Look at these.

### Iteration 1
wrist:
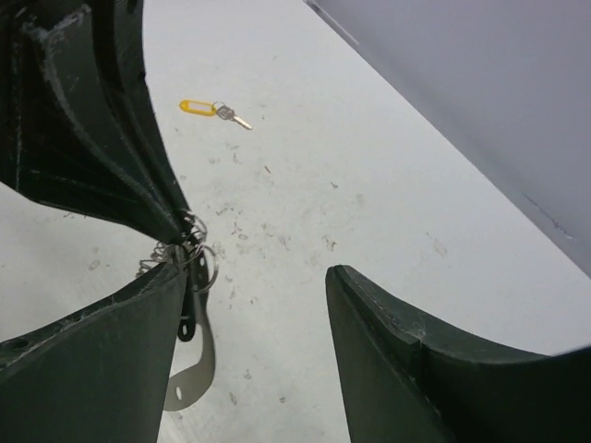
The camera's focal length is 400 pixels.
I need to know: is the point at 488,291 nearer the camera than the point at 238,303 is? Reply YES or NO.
NO
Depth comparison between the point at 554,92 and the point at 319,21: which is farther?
The point at 319,21 is farther.

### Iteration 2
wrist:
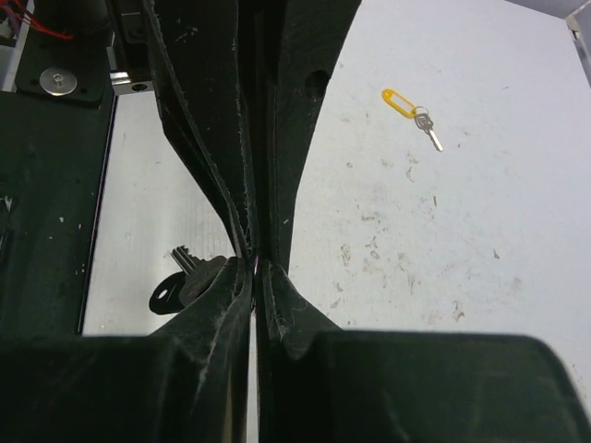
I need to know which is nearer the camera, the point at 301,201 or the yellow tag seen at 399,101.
The point at 301,201.
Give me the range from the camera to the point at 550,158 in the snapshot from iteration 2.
57.6 centimeters.
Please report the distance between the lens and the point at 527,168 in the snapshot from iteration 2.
54.9 centimeters, roughly.

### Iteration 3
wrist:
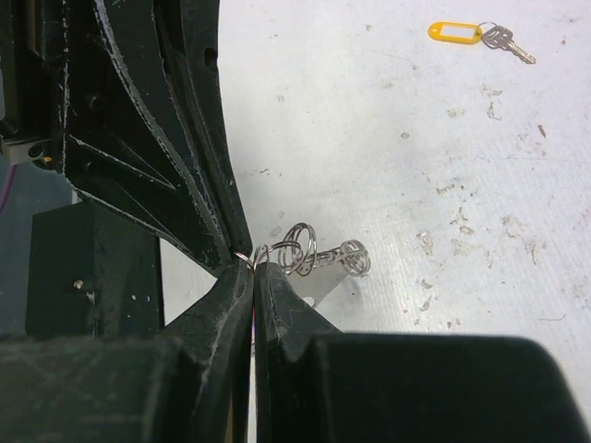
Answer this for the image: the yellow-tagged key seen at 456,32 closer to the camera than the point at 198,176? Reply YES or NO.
NO
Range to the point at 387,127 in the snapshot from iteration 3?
It's about 37.5 centimeters away.
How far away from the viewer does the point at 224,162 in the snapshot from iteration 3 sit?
Roughly 15.0 centimeters from the viewpoint.
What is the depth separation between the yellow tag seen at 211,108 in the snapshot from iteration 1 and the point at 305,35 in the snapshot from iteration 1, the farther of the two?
by 20.4 centimeters
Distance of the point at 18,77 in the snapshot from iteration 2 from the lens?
The camera is 32.4 centimeters from the point at 18,77 in the snapshot from iteration 2.
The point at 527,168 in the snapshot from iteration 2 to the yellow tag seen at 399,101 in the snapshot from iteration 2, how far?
Looks like 19.8 centimeters.
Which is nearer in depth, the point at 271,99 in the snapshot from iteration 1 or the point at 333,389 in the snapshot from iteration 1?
Pretty sure it's the point at 333,389 in the snapshot from iteration 1.
